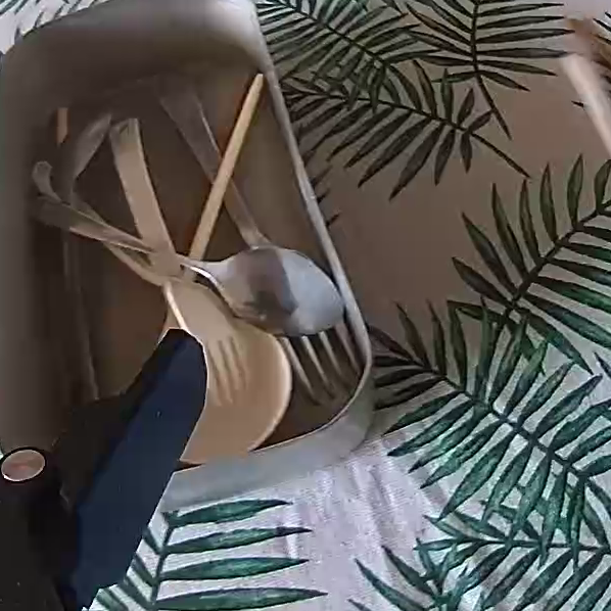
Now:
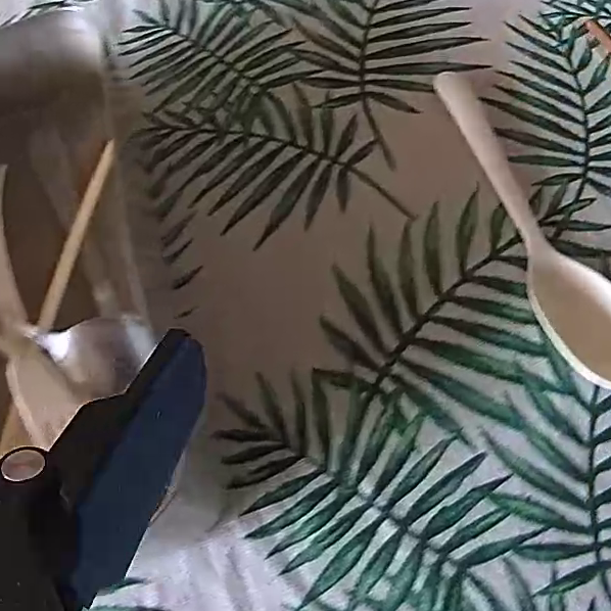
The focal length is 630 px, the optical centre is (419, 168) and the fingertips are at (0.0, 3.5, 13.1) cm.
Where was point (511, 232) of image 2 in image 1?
out of view
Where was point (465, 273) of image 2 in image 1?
[576, 224]
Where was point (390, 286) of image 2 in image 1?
[513, 233]
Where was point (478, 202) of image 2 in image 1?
[583, 166]
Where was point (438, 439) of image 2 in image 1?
[561, 363]
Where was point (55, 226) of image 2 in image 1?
[198, 172]
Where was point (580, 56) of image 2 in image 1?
out of view
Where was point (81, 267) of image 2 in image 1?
[227, 208]
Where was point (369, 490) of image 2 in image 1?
[502, 409]
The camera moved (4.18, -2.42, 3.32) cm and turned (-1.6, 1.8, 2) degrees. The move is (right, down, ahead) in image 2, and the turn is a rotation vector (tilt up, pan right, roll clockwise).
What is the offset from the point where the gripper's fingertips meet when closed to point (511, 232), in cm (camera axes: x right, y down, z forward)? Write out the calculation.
Match in image 1: out of view, so can't triangulate
Estimated depth ~ 23.9 cm
Right of the camera = (x - centre x) * depth / focal length = (511 - 419) * 23.9 / 630 = 3.5 cm
Down from the camera = (y - centre y) * depth / focal length = (232 - 168) * 23.9 / 630 = 2.4 cm
Offset = (right, down, depth) - fingertips = (3.5, 2.4, 23.9) - (0.0, 3.5, 13.1) = (3.5, -1.1, 10.8) cm
If I closed now, would that point be between the fingertips? no
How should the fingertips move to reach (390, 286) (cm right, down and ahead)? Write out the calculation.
Match in image 1: (513, 233)
Lens distortion: small
Without the rotation = (513, 233) rotated by (1.6, -1.8, -2) degrees = (495, 212)
Parallax in x = 495 - 390 = 105 px
Pixels from centre = 495 - 419 = 76 px
Depth = (focal length * move right - pixels from centre * move ahead) / parallax = (630 * 4.18 - 76 * 3.32) / 105 = (2633.4 - 252.32) / 105 = 2381.08 / 105 = 22.7 cm
Right of the camera = (x - centre x) * depth / focal length = (390 - 419) * 22.7 / 630 = -1.0 cm
Down from the camera = (y - centre y) * depth / focal length = (286 - 168) * 22.7 / 630 = 4.3 cm
Offset = (right, down, depth) - fingertips = (-1.0, 4.3, 22.7) - (0.0, 3.5, 13.1) = (-1.0, 0.8, 9.6) cm
If I closed now, would that point be between the fingertips? no
